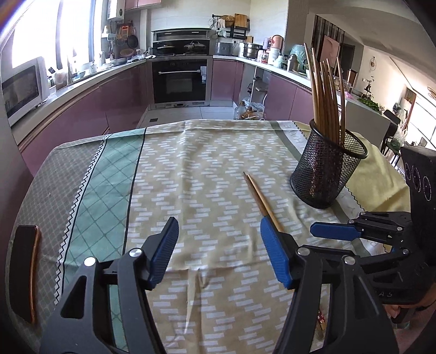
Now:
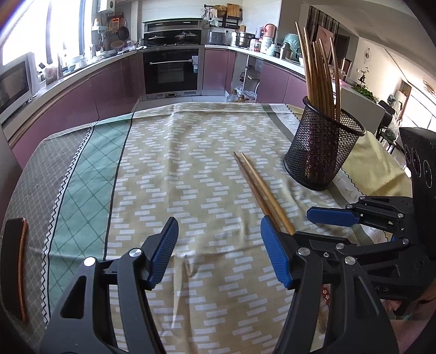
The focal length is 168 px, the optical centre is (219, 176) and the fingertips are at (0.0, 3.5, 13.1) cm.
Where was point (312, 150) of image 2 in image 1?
[317, 172]
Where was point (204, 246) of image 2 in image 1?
[215, 261]
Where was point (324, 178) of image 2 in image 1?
[328, 197]
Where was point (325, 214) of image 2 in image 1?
[328, 229]
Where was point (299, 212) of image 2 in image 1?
[303, 230]
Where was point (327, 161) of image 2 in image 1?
[330, 181]
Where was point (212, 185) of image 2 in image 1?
[223, 204]
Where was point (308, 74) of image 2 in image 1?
[314, 95]
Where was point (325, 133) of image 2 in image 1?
[330, 154]
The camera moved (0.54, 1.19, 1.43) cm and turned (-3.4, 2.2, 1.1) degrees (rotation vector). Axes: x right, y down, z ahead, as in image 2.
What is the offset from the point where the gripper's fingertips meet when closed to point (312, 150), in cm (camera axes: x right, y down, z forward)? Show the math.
Match in image 1: (317, 172)
Lens distortion: too large to triangulate
Estimated depth ≈ 17.4 cm
Right of the camera ≈ 10.9 cm
Down from the camera ≈ -3.0 cm
Offset = (right, down, depth) − fingertips = (10.9, -3.0, 17.4) − (0.0, 3.5, 13.1) = (10.9, -6.5, 4.3) cm
Between the fingers? no
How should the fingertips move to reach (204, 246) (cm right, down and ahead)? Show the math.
Match in image 1: (215, 261)
Lens distortion: small
Without the rotation = (215, 261) rotated by (3.4, -2.2, -1.1) degrees = (210, 249)
Parallax in x = 210 − 204 = 6 px, too small to triangulate
Estimated depth ≈ 13.8 cm
Right of the camera ≈ -1.3 cm
Down from the camera ≈ 6.2 cm
Offset = (right, down, depth) − fingertips = (-1.3, 6.2, 13.8) − (0.0, 3.5, 13.1) = (-1.3, 2.7, 0.7) cm
Between the fingers? no
